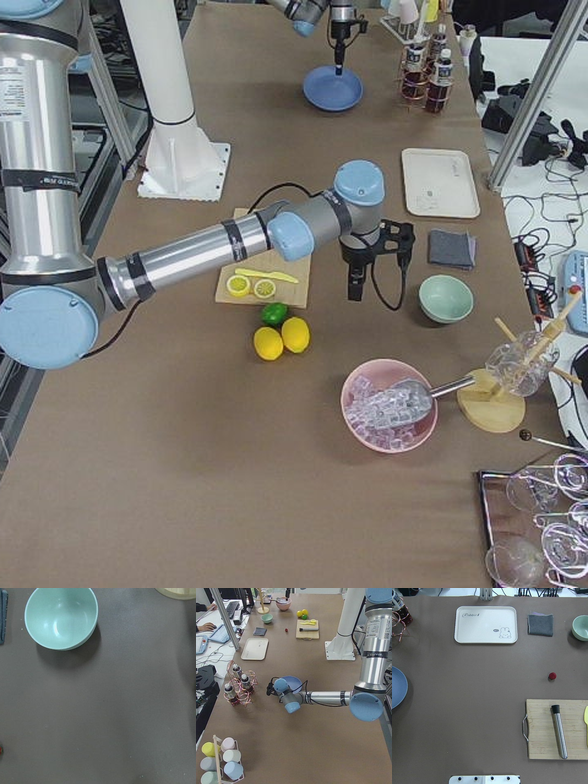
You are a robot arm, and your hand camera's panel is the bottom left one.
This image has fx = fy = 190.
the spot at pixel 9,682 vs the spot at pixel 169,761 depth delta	0.06 meters
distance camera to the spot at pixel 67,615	0.38 meters
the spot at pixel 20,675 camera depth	0.39 meters
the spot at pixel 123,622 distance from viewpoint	0.37 meters
